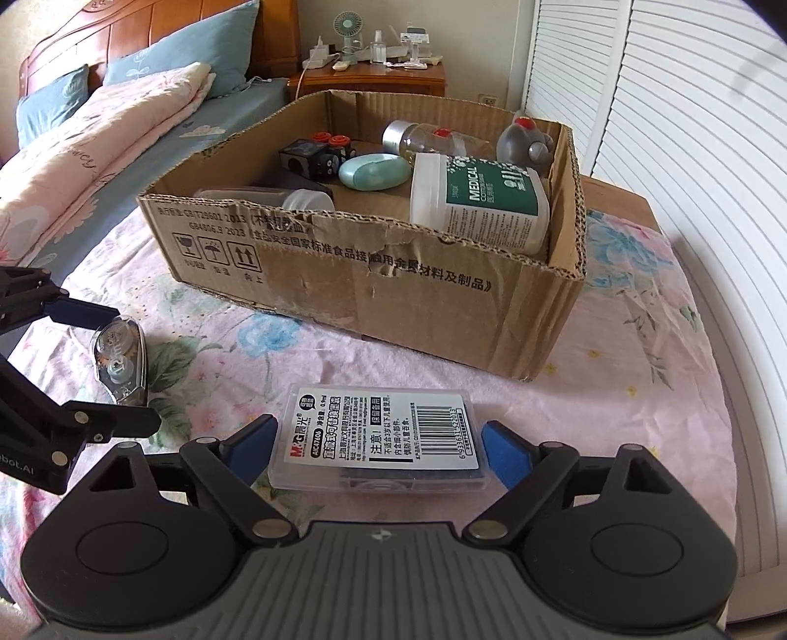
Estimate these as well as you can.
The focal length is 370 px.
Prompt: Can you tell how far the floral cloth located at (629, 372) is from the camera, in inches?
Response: about 7.4 inches

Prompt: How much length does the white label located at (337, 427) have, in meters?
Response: about 0.072 meters

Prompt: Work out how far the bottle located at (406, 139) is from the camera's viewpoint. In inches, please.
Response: about 11.1 inches

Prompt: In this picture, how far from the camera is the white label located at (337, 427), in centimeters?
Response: about 13.6 centimeters

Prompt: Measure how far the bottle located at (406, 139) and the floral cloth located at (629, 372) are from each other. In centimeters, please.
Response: about 25.1 centimeters

